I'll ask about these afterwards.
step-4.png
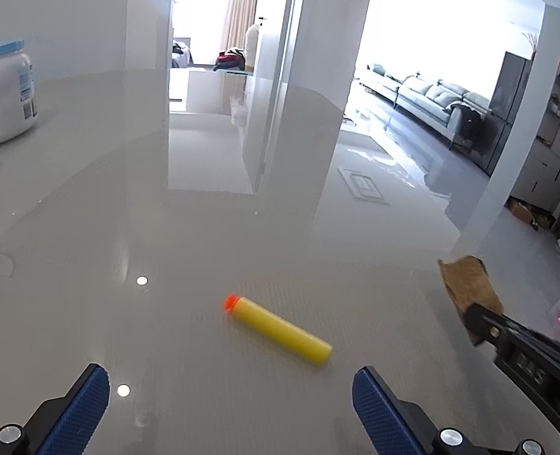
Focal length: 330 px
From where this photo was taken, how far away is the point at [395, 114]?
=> 187.2 inches
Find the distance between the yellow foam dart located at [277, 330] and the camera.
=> 7.2 inches
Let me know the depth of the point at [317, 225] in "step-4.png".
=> 11.9 inches
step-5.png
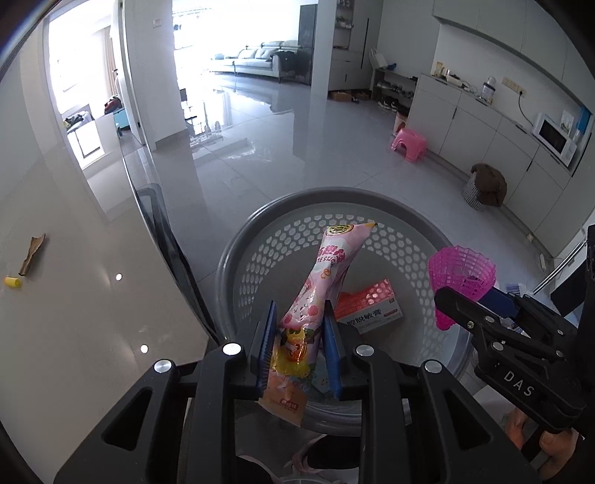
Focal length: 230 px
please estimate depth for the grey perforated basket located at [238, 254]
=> 8.4 inches
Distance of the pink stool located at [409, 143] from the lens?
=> 68.8 inches
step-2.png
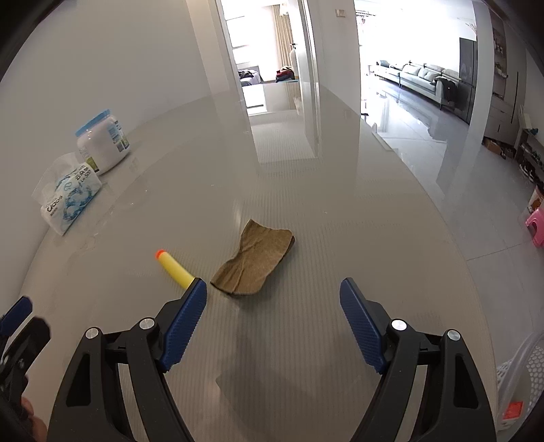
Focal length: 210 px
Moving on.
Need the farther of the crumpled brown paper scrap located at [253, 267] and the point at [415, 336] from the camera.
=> the crumpled brown paper scrap located at [253, 267]
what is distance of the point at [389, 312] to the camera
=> 4.9 inches
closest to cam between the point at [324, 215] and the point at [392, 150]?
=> the point at [324, 215]
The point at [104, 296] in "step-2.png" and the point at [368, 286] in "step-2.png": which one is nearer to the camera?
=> the point at [368, 286] in "step-2.png"
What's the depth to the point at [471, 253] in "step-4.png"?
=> 13.2 inches
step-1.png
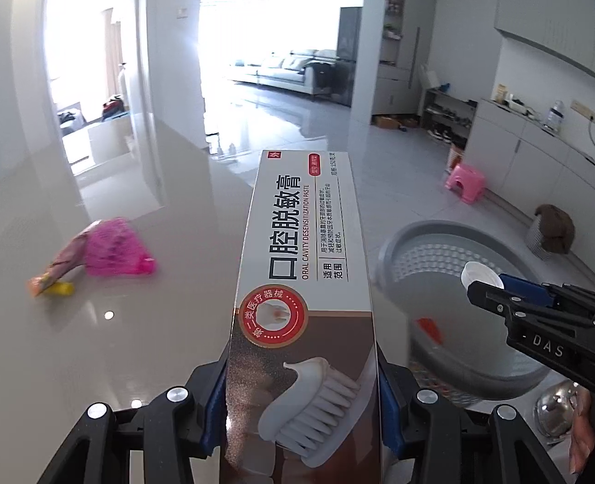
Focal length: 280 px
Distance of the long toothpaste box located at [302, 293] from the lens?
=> 4.0 inches
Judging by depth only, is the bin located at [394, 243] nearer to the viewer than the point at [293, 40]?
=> yes
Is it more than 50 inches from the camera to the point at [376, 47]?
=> yes
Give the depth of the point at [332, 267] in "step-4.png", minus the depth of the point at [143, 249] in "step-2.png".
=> 2.1 inches
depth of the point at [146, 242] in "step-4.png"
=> 9.2 inches
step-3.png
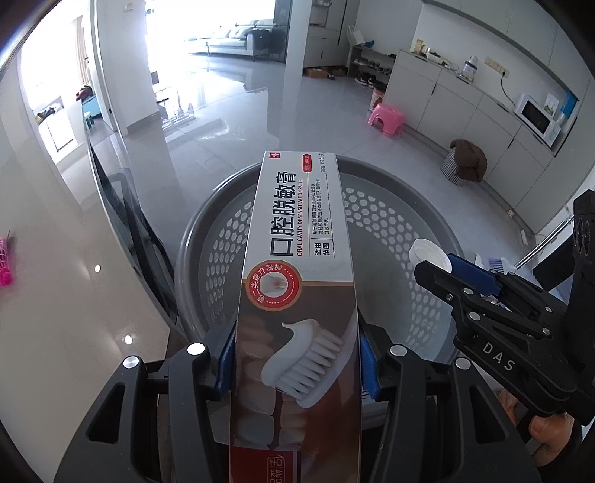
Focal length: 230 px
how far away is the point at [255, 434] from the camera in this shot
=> 2.6 inches
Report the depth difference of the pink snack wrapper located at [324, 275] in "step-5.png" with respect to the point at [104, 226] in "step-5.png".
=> -2.9 inches
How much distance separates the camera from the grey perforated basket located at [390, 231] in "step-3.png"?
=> 10.4 inches
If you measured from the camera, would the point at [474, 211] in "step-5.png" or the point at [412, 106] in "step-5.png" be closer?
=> the point at [474, 211] in "step-5.png"
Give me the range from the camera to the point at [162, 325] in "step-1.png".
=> 8.0 inches
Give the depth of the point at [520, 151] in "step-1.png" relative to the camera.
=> 63.5 inches
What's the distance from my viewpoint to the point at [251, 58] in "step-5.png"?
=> 140.8 inches
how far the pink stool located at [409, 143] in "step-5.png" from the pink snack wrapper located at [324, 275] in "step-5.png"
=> 84.9 inches
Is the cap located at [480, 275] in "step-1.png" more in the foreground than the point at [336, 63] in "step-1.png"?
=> yes
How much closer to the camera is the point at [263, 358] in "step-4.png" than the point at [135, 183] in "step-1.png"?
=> 8.4 inches
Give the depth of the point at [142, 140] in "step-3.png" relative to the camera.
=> 57.5 inches
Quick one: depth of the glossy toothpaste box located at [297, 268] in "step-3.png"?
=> 4.1 inches
